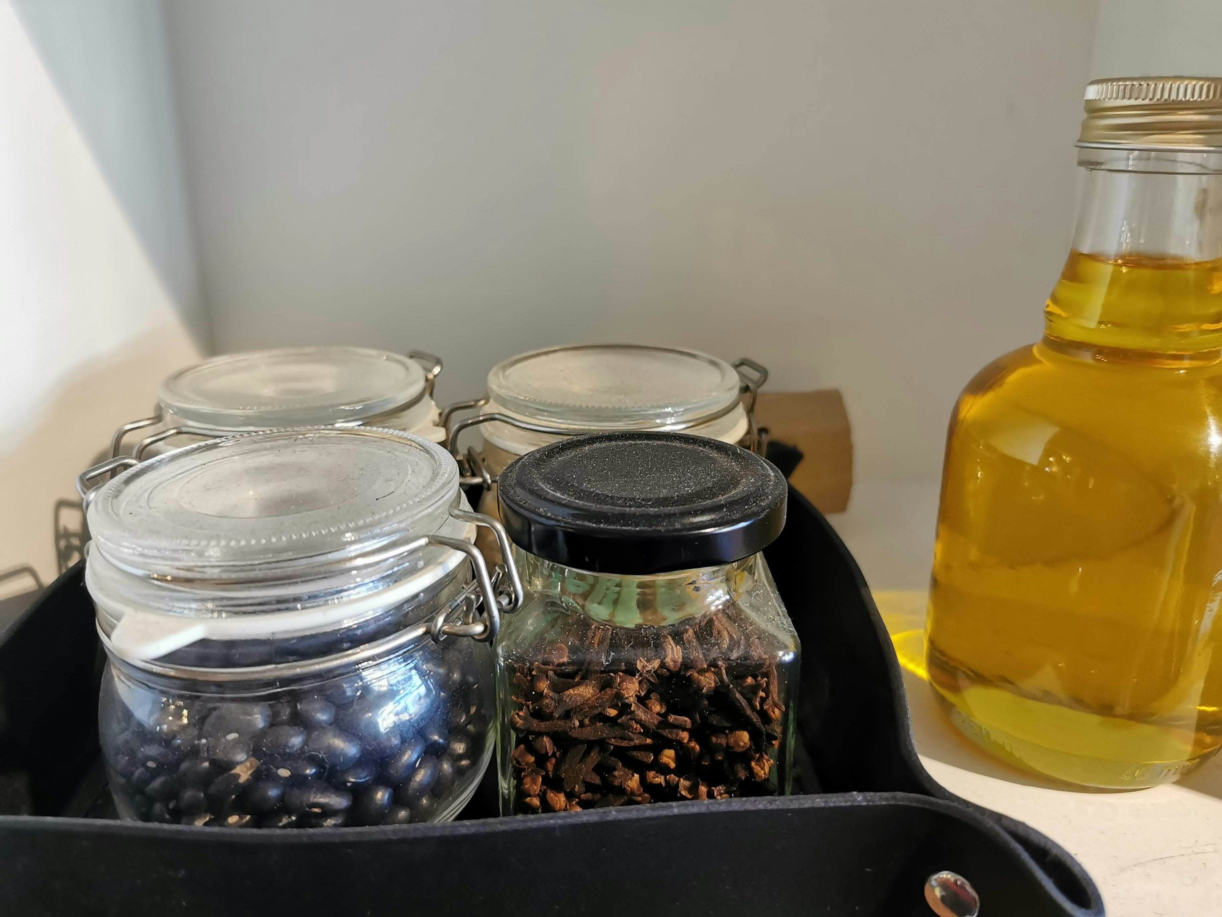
Find the depth of the glass clamp jar at (295, 629).
(a) 49.8 cm
(b) 92.9 cm
(c) 173.0 cm
(d) 26.8 cm
Answer: (d)
Distance of the jar of whole cloves at (643, 627) from the lens?
(a) 28.7 cm
(b) 13.7 cm
Answer: (a)
What is the depth value of the black plastic lid at (642, 503)?
(a) 65.5 cm
(b) 27.5 cm
(c) 42.4 cm
(d) 101.1 cm
Answer: (b)
